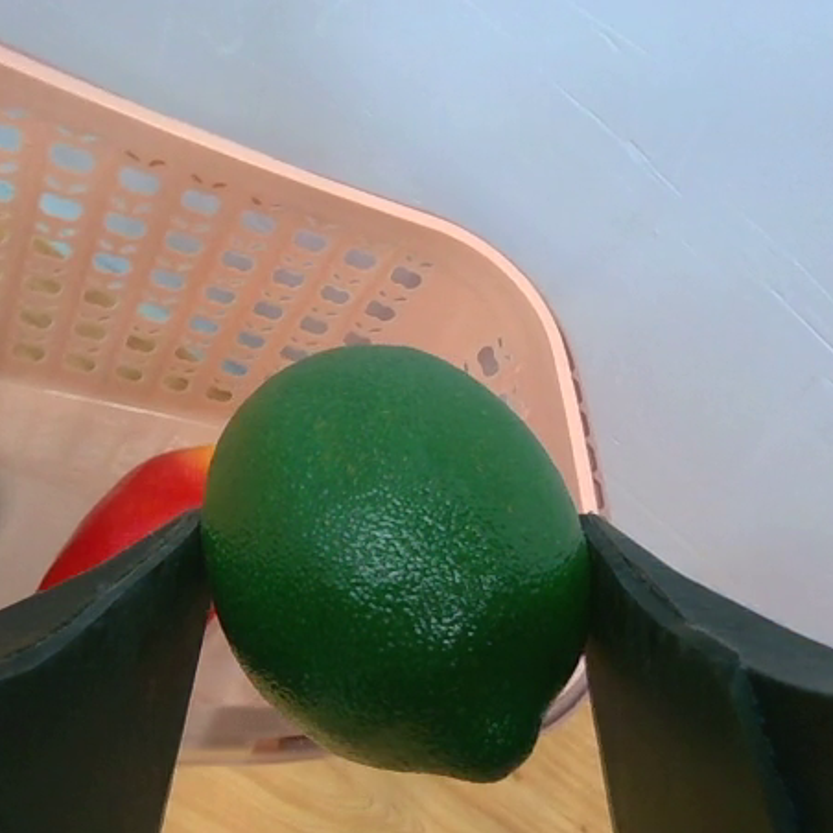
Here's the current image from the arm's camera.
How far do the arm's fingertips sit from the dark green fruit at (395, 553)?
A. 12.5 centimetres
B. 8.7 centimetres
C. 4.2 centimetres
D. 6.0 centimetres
C

